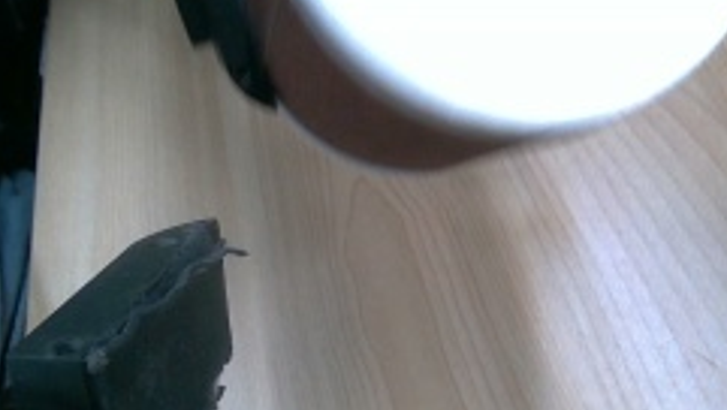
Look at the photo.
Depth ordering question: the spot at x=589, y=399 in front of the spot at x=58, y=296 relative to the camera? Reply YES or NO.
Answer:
YES
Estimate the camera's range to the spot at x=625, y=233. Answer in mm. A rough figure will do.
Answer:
205 mm
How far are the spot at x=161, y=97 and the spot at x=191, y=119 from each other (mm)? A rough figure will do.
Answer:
23 mm
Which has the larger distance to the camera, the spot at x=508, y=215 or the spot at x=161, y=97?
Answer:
The spot at x=161, y=97
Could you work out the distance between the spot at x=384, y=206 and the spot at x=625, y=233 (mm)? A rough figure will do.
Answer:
83 mm
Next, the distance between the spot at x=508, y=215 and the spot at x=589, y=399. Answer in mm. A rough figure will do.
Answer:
67 mm
